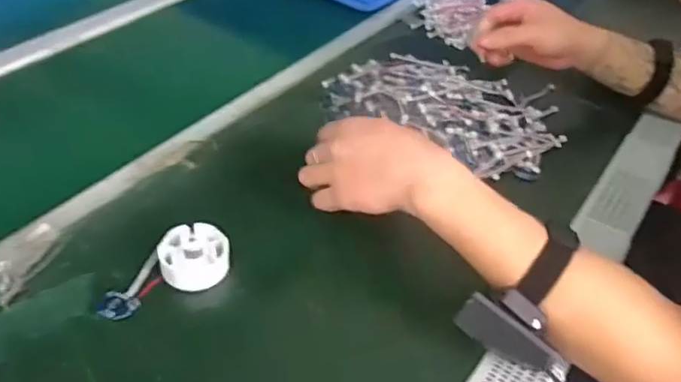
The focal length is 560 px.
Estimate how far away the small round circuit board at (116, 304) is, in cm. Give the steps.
Opposite edges: (96, 306), (140, 306)
Real size ≈ 3.5 cm
Size in the image = 140 − 96 = 44 px
Distance = focal length × real size ÷ size in the image = 560 × 3.5 ÷ 44 = 44.5 cm
